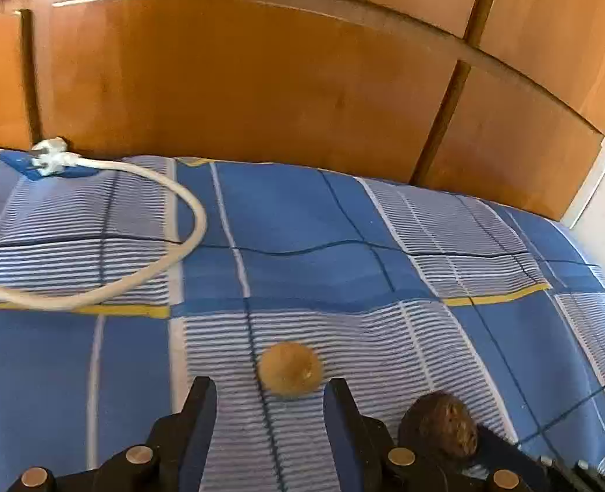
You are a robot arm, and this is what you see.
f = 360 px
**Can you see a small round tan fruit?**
Yes.

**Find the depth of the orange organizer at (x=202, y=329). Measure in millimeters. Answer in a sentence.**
I don't see an orange organizer.

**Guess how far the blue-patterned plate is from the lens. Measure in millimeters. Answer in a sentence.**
I don't see a blue-patterned plate.

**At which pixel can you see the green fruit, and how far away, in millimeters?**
I don't see any green fruit in this image.

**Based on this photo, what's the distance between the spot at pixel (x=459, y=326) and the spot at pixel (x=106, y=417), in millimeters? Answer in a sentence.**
I get 206 millimeters.

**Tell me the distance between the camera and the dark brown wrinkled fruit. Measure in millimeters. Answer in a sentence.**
That's 136 millimeters.

